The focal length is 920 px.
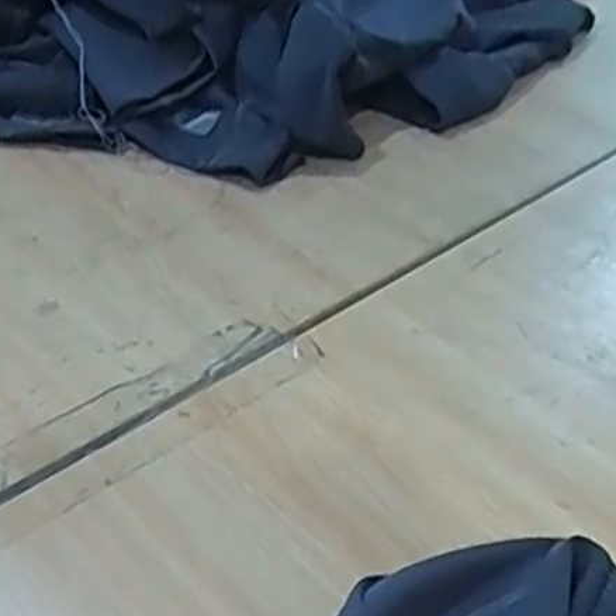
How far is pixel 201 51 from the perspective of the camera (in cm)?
75.2

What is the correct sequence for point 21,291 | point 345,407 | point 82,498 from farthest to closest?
point 21,291 > point 345,407 > point 82,498

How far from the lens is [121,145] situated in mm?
721

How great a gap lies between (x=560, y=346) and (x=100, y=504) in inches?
11.71

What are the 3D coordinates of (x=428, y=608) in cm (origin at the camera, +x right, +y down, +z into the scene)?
(4.5, 11.3, 34.4)

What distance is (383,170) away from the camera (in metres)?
0.729

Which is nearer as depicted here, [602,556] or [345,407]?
[602,556]

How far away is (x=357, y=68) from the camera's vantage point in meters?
0.730

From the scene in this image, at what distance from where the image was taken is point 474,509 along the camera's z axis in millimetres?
476

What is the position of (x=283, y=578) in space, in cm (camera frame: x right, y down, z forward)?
(-1.2, 13.1, 43.9)

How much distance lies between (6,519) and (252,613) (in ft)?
0.454

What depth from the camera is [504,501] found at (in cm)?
48.2

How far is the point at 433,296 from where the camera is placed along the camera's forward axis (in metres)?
0.610

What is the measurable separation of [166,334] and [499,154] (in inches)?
12.97

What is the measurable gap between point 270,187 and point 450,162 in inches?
5.85

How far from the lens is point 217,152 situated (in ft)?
2.352

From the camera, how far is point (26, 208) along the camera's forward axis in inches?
25.96

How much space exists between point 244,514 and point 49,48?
473 millimetres

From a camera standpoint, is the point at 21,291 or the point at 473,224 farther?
the point at 473,224

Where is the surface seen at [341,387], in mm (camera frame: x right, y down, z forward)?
(19, 47, 543)

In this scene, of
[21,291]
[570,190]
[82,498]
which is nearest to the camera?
[82,498]

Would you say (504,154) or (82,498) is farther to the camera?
(504,154)

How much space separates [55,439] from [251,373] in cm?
12.3
